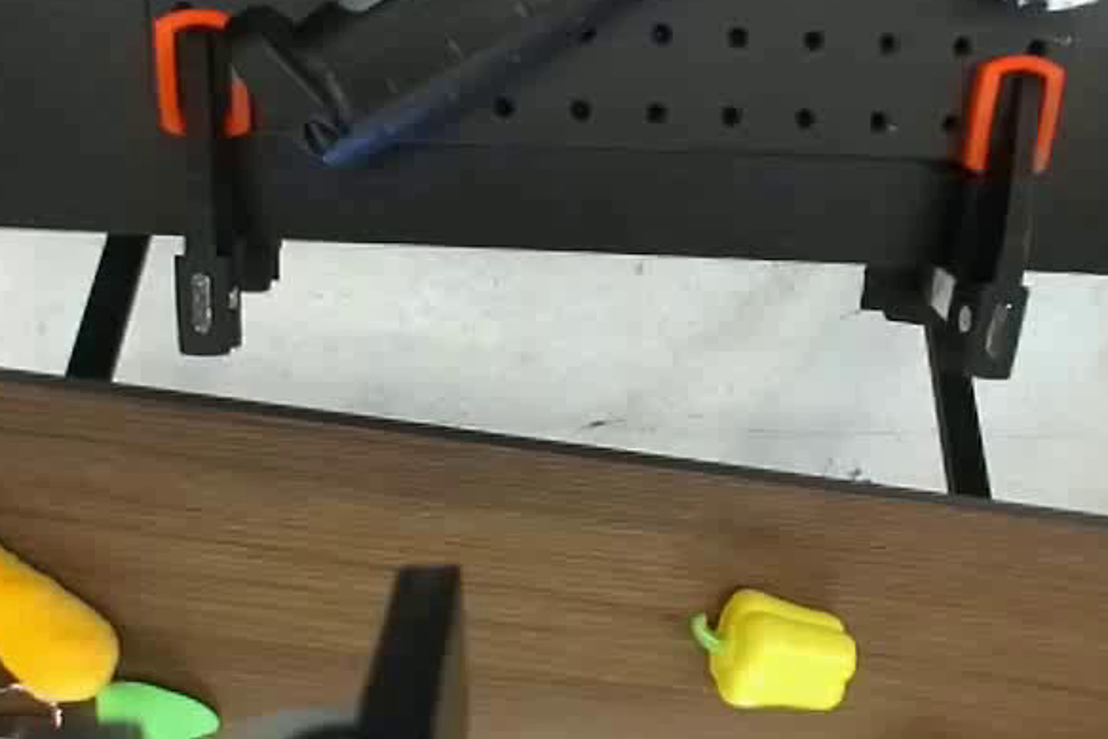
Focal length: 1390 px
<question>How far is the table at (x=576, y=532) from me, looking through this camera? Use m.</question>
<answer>0.612m.</answer>
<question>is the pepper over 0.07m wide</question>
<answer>No.</answer>
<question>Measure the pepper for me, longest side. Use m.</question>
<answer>0.068m.</answer>
